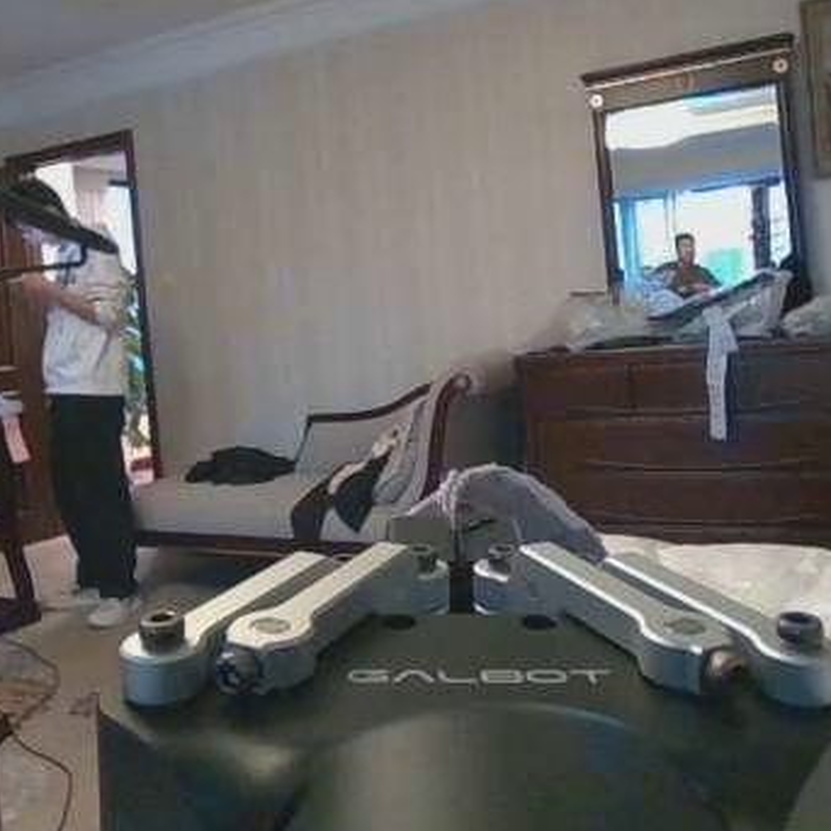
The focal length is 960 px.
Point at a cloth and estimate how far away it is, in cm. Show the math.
Pixel: (88, 477)
Opposite edges: (83, 397), (100, 593)
Size in the image = √((100 - 83)² + (593 - 397)²) = 197 px
True size ≈ 78.6 cm
Depth = focal length · true size / size in the image = 960 · 78.6 / 197 = 383.0 cm
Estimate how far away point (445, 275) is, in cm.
397.6
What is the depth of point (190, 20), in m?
4.42
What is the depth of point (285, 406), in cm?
439.1
